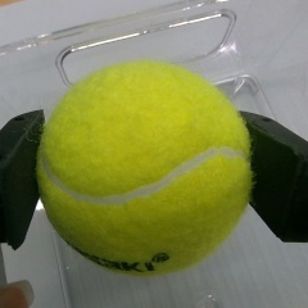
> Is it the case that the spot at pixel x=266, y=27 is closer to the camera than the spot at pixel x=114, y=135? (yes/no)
no
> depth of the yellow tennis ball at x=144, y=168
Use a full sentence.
The yellow tennis ball at x=144, y=168 is at a depth of 5.6 centimeters.
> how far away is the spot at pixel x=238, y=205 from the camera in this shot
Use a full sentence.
In camera coordinates, the spot at pixel x=238, y=205 has a depth of 7.0 centimeters.
